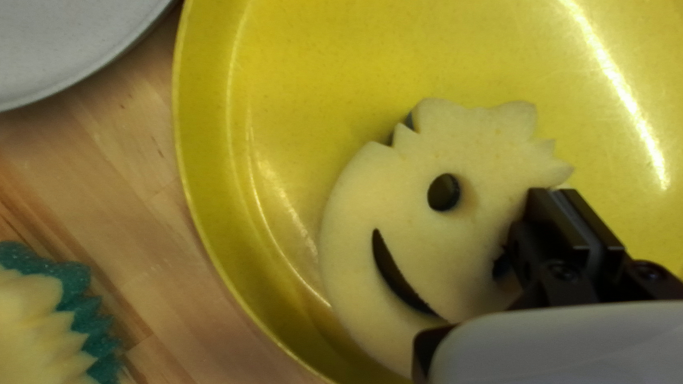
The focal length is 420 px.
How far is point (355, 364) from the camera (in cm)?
18.5
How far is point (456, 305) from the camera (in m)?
0.15
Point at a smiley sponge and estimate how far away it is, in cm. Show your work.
Location: (422, 247)
Endpoints: (333, 307), (544, 139)
Size in pixels = √((544 - 333)² + (307 - 139)²) = 270 px
Physical size ≈ 9.8 cm
Depth = focal length × physical size / size in pixels = 420 × 9.8 / 270 = 15.2 cm
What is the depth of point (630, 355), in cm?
7.0
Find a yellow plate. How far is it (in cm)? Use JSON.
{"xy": [334, 63], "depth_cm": 17.6}
